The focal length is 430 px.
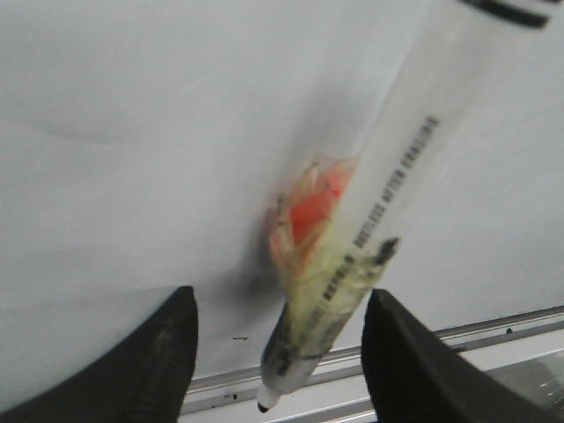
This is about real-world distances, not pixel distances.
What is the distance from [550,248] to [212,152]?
14.6 centimetres

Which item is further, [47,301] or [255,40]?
[47,301]

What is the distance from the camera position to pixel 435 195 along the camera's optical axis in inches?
4.97

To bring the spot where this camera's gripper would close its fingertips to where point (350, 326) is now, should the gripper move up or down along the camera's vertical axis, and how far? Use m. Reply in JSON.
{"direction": "down", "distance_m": 0.020}

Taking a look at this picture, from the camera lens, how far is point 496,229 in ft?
0.492

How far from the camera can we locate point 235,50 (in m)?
0.078

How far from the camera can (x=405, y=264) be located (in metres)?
0.150

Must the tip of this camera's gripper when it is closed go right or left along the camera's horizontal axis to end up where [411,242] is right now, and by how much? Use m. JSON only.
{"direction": "right", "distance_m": 0.042}

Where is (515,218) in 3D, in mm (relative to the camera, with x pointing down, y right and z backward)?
(8, 79, -148)

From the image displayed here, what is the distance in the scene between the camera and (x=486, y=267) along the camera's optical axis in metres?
0.169

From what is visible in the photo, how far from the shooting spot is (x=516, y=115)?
0.365ft

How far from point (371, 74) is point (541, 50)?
4.1 cm

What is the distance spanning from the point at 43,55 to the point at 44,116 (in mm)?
12

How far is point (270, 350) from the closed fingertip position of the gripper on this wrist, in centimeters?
1.2

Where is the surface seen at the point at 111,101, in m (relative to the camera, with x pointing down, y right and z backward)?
(-0.017, -0.031, -0.079)

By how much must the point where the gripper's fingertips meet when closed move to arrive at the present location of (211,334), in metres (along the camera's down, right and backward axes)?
(0.015, -0.024, -0.032)

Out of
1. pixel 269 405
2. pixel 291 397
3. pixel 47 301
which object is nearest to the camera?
pixel 47 301

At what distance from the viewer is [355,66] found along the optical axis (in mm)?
88

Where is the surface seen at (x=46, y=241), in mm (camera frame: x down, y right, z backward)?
(11, -53, -98)

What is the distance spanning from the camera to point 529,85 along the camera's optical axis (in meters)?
0.104

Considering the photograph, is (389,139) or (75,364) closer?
(389,139)

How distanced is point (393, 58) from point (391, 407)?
7.3 centimetres

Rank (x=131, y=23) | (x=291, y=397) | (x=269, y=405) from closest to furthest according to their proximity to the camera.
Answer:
(x=131, y=23)
(x=269, y=405)
(x=291, y=397)

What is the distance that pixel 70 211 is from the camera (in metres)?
0.094

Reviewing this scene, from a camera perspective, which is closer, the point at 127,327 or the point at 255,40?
the point at 255,40
